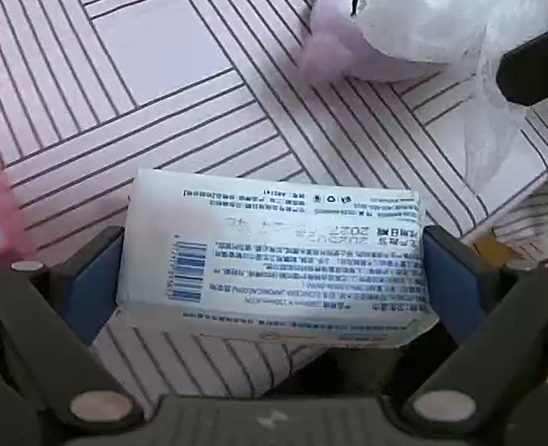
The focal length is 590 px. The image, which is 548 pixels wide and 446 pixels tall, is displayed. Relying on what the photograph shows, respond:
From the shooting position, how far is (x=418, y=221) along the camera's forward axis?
0.500ft

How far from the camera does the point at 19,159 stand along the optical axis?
253mm

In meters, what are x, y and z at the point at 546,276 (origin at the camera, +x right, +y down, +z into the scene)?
(0.051, 0.012, 0.103)

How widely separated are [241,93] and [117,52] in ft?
0.221

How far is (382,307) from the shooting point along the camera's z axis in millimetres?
145

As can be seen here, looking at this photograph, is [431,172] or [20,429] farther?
[431,172]

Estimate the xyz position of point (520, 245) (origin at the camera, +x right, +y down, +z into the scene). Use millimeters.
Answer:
(223, 28, 500)

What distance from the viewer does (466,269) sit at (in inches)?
4.76

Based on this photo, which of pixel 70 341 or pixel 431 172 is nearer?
pixel 70 341

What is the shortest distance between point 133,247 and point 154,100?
5.83 inches

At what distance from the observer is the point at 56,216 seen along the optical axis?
0.249 meters

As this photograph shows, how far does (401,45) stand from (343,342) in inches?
3.44

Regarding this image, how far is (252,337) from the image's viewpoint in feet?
0.497

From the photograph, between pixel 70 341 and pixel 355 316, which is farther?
pixel 355 316

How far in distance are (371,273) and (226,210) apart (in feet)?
0.133

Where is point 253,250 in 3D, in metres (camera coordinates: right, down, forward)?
(-0.005, 0.007, 0.148)

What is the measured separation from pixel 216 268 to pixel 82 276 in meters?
0.036

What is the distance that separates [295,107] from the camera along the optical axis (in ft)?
0.955

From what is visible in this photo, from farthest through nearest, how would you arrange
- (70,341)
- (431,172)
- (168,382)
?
(431,172), (168,382), (70,341)

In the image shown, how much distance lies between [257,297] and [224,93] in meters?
0.165

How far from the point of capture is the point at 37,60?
27.1 centimetres

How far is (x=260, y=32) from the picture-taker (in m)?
0.302

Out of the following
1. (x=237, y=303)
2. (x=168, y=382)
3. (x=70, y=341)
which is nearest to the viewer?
(x=70, y=341)
